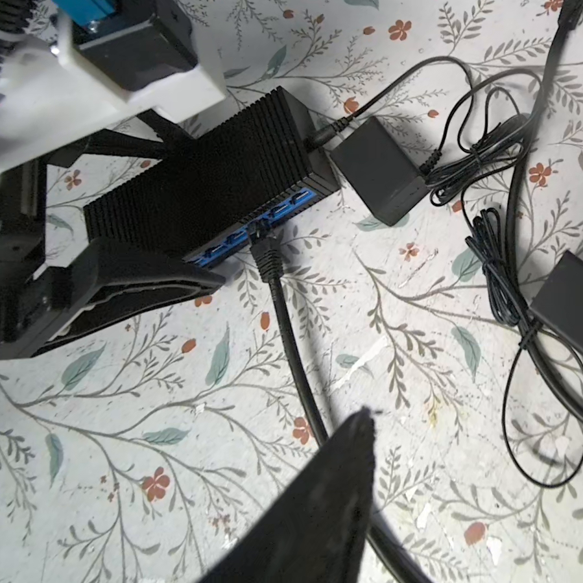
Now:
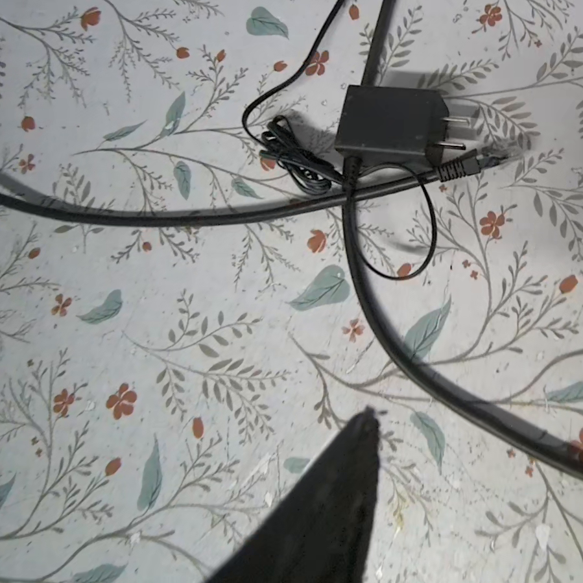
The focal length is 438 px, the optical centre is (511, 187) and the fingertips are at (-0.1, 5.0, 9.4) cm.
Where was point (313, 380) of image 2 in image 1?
[369, 290]
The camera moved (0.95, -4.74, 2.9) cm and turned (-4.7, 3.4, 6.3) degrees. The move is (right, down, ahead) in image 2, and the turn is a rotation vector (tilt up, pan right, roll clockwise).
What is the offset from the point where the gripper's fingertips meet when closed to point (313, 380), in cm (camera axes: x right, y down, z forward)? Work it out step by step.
In image 1: (369, 290)
Lens distortion: small
With the camera's turn undone = (369, 290) rotated by (4.7, -3.4, -6.3) degrees = (353, 271)
Disparity in y = 271 - 380 = -109 px
Pixels from centre = 271 - 187 = 84 px
Depth = (focal length * move down - pixels from centre * move ahead) / disparity = (438 * (-4.74) - 84 * 2.9) / (-109) = (-2076.12 - 243.6) / (-109) = -2319.72 / (-109) = 21.3 cm
Right of the camera ~ -9.6 cm
Down from the camera ~ 8.8 cm
From the fingertips = (right, down, depth) - fingertips = (-9.6, 8.8, 21.3) - (-0.1, 5.0, 9.4) = (-9.5, 3.8, 11.9) cm
Between the fingers? no
